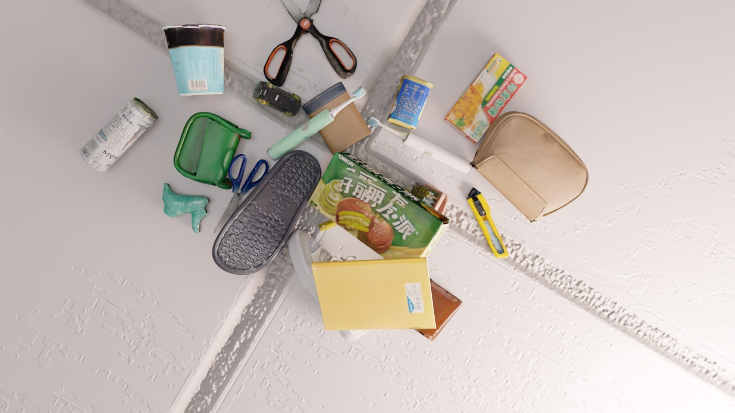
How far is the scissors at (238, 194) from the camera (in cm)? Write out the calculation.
Opposite edges: (268, 164), (214, 231)
Physical size parallel to the image plane ≈ 16.5 cm
Size in pixels = √((268 - 214)² + (231 - 164)²) = 86 px
Focal length ≈ 530 px
Distance from the camera = focal length × physical size / size in pixels = 530 × 16.5 / 86 = 101.7 cm
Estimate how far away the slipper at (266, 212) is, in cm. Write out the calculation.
Opposite edges: (314, 156), (226, 271)
Physical size parallel to the image plane ≈ 27.3 cm
Size in pixels = √((314 - 226)² + (271 - 156)²) = 145 px
Distance from the camera = focal length × physical size / size in pixels = 530 × 27.3 / 145 = 99.8 cm
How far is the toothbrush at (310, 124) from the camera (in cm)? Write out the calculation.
Opposite edges: (269, 156), (366, 90)
Physical size parallel to the image plane ≈ 21.6 cm
Size in pixels = √((366 - 269)² + (156 - 90)²) = 117 px
Distance from the camera = focal length × physical size / size in pixels = 530 × 21.6 / 117 = 97.8 cm
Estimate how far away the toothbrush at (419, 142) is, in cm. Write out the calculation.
Opposite edges: (368, 119), (470, 169)
Physical size parallel to the image plane ≈ 21.8 cm
Size in pixels = √((470 - 368)² + (169 - 119)²) = 114 px
Distance from the camera = focal length × physical size / size in pixels = 530 × 21.8 / 114 = 101.4 cm
